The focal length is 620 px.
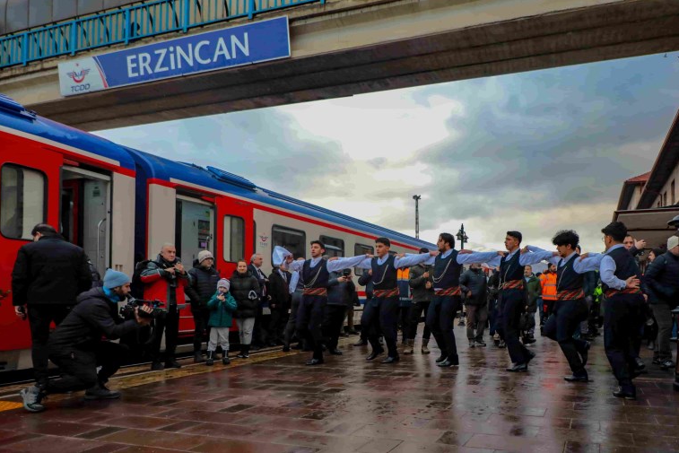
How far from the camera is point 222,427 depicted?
4898 mm

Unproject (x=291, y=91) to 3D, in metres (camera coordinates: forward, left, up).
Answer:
(15.59, 1.20, 3.42)

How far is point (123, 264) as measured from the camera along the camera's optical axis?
850 centimetres

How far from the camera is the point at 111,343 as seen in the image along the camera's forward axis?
6.21m

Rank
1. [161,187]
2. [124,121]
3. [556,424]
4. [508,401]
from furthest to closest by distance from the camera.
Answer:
[124,121], [161,187], [508,401], [556,424]

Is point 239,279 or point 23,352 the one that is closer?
point 23,352

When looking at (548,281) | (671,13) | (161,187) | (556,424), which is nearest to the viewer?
(556,424)

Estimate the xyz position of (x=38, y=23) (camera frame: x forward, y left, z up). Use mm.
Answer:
(18509, 9032, 6075)

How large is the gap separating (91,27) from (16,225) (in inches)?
467

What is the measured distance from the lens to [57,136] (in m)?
7.48

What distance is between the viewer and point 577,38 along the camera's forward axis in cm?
1251

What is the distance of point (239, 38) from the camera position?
45.3 ft

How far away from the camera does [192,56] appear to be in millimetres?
14333

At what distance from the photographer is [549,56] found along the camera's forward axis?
1330 cm

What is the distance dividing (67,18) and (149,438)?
53.8 ft

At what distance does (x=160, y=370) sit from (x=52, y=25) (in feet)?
44.5

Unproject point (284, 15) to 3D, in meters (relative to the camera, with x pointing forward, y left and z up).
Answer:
(13.67, 1.21, 4.66)

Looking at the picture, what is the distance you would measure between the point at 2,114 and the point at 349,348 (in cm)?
689

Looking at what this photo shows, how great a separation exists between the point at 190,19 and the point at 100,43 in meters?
2.57

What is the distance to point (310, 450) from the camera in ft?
13.8

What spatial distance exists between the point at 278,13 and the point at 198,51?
204 cm

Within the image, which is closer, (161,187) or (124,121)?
(161,187)

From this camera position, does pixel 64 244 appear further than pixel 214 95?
No
